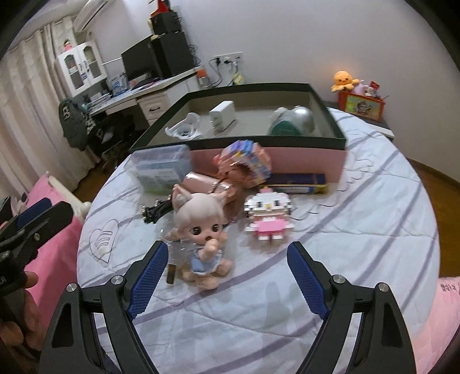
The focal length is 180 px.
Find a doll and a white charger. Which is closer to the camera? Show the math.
Doll: at (198, 213), depth ≈ 12.7 cm
White charger: at (222, 114), depth ≈ 28.3 cm
Compare the depths: 12.7 < 28.3
Answer: doll
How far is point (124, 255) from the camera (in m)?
0.174
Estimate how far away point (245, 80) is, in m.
1.216
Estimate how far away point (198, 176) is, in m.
0.178
